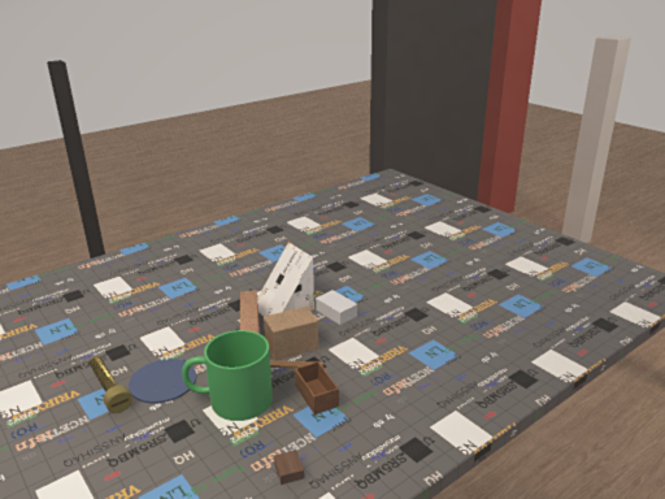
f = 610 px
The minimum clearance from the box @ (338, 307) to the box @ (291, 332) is 0.058 meters.
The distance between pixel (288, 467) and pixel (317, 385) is 0.180 meters.
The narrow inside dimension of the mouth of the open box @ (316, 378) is 0.036 meters.
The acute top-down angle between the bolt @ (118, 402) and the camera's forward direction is 35 degrees.
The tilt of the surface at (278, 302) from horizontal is 52 degrees.
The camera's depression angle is 27 degrees.
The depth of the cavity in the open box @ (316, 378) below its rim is 0.032 meters.
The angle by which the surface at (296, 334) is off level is 90 degrees.
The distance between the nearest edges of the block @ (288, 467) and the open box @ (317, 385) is 0.085 meters.
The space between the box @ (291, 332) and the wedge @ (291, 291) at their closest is 0.048 meters.
